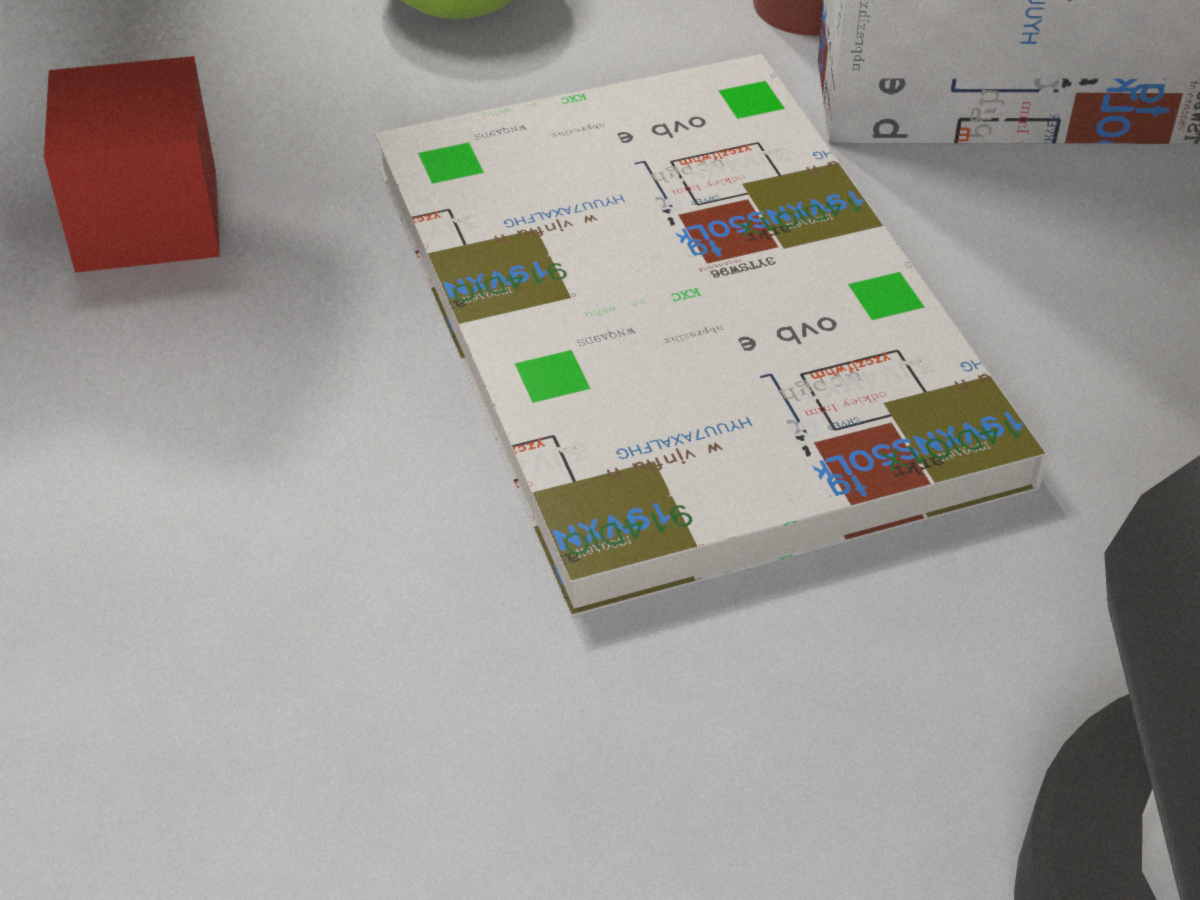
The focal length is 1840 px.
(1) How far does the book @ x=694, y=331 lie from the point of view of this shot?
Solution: about 62.7 centimeters
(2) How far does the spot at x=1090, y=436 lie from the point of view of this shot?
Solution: about 61.7 centimeters
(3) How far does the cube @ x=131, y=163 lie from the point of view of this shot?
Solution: about 64.5 centimeters
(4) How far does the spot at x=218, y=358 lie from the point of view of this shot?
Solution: about 64.3 centimeters
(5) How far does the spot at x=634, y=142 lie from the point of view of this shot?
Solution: about 70.1 centimeters
